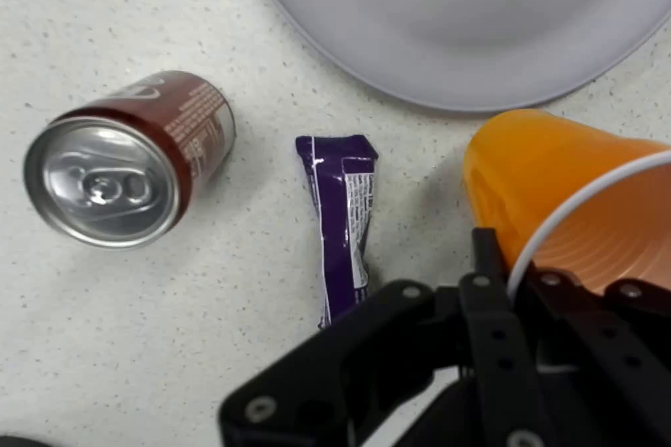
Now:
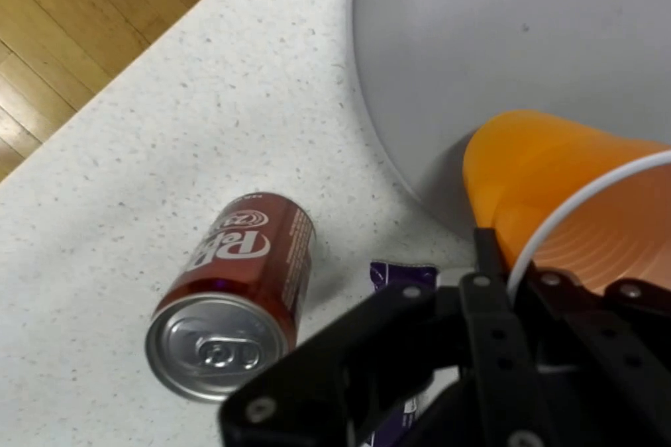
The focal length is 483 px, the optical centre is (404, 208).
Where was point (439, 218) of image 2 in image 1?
[353, 75]
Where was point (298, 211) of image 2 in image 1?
[206, 84]
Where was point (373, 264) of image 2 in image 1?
[299, 139]
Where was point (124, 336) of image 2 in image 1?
[63, 252]
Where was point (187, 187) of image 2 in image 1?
[90, 76]
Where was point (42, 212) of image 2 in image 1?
out of view
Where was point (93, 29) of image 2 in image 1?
hidden
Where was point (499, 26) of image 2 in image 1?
out of view
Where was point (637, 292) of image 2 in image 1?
on the gripper
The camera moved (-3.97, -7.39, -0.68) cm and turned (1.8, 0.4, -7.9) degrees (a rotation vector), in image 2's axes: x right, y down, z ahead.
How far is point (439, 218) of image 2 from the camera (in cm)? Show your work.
In image 1: (353, 75)
Lens distortion: small
Without the rotation = (353, 75) rotated by (-1.8, -0.4, 7.9) degrees = (368, 85)
Disparity in y = 85 − 218 = -133 px
Pixels from centre = 85 − 208 = -123 px
Depth = (focal length × move down − pixels from centre × move ahead) ÷ disparity = (483 × (-7.39) − (-123) × (-0.68)) ÷ (-133) = (-3569.37 − 83.64) ÷ (-133) = -3653.01 ÷ (-133) = 27.5 cm
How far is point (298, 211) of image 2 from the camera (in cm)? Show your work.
In image 1: (206, 84)
Lens distortion: small
Without the rotation = (206, 84) rotated by (-1.8, -0.4, 7.9) degrees = (222, 74)
Disparity in y = 74 − 211 = -137 px
Pixels from centre = 74 − 208 = -134 px
Depth = (focal length × move down − pixels from centre × move ahead) ÷ disparity = (483 × (-7.39) − (-134) × (-0.68)) ÷ (-137) = (-3569.37 − 91.12) ÷ (-137) = -3660.49 ÷ (-137) = 26.7 cm
